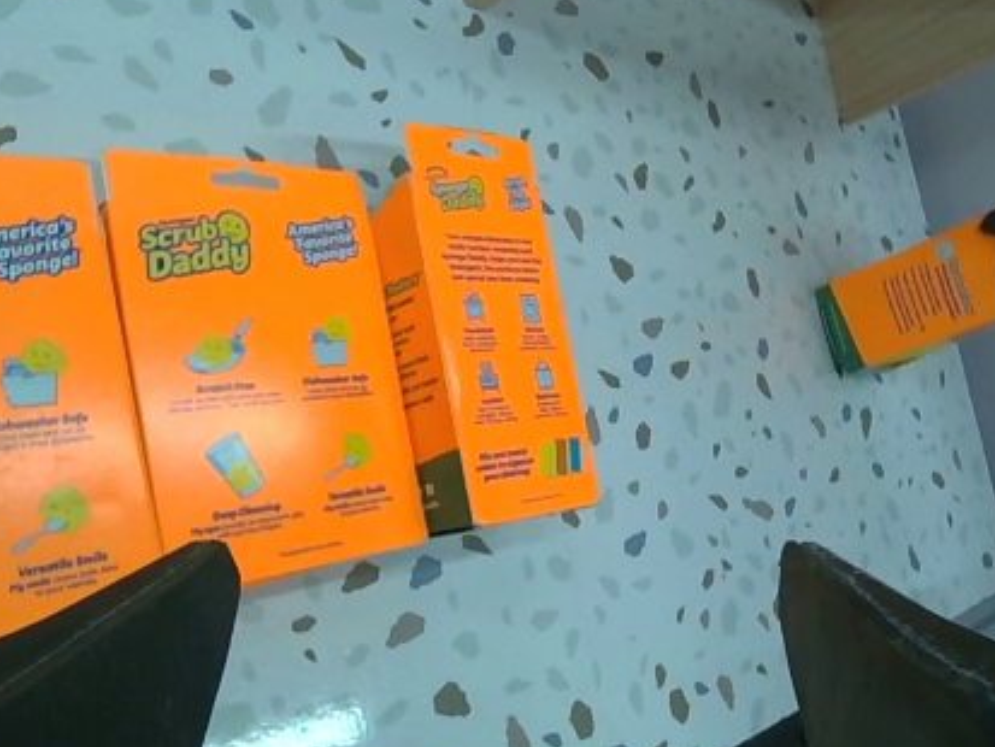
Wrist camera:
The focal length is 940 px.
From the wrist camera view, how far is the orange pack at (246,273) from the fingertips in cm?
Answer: 22.4 cm
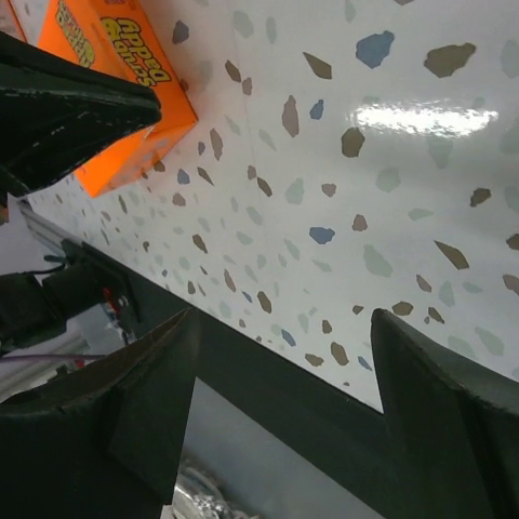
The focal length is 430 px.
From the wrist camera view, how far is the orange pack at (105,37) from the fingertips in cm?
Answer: 19.8 cm
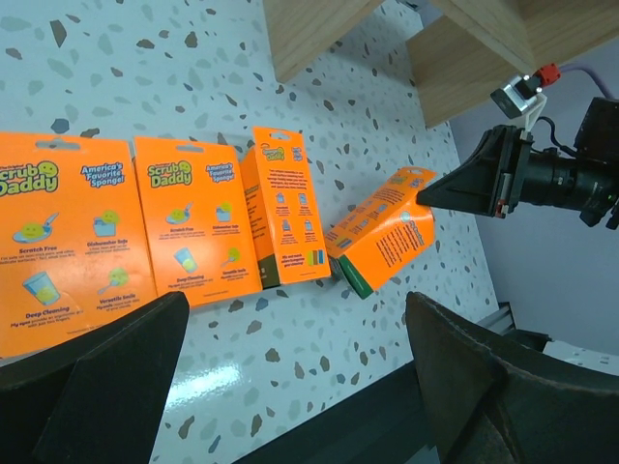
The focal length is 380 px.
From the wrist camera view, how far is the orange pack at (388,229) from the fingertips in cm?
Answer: 29.8 cm
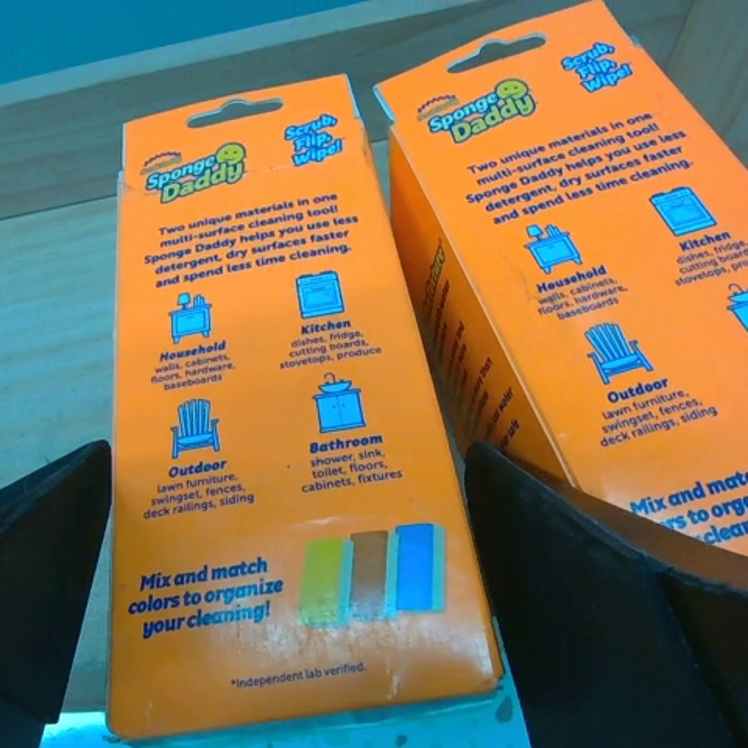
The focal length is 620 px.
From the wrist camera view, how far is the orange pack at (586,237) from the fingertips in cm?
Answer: 8.5 cm
